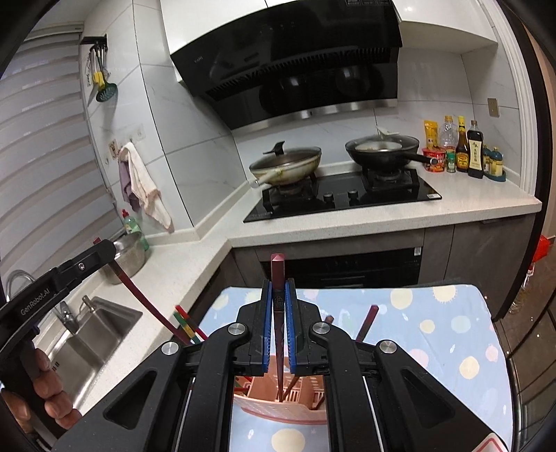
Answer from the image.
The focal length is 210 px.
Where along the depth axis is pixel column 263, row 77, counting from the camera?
74.7 cm or so.
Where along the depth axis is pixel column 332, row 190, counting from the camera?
87.9 cm or so.
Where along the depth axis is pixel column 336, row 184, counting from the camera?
92.7 cm or so.
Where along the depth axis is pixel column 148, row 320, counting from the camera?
45.6 cm or so.
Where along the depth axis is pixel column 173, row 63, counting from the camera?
63.5 cm or so.
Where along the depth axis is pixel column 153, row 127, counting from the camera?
60.4 cm or so.
